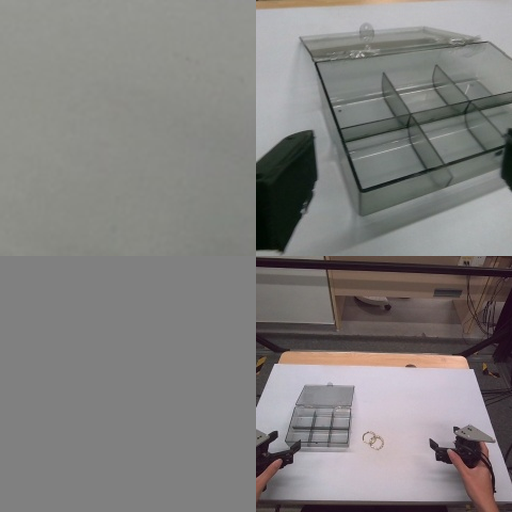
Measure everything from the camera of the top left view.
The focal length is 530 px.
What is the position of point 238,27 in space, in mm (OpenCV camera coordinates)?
(46, -42, 220)

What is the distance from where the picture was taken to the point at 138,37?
8.63 inches

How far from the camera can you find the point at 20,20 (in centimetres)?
23.0

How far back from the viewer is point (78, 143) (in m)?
0.183

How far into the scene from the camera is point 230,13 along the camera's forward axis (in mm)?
227

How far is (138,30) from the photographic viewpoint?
22.2cm

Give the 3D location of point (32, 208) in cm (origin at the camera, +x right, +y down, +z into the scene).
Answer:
(-3.0, 2.6, 16.6)

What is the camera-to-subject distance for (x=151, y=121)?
0.188 metres

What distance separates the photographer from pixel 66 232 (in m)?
0.160

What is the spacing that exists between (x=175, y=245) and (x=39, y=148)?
5.8cm

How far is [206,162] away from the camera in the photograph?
176 mm

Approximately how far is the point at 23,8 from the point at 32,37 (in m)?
0.022

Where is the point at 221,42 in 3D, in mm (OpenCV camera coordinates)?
(38, -35, 215)

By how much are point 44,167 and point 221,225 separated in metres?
0.061

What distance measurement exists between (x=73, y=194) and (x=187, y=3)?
109 millimetres

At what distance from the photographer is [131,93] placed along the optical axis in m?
0.198
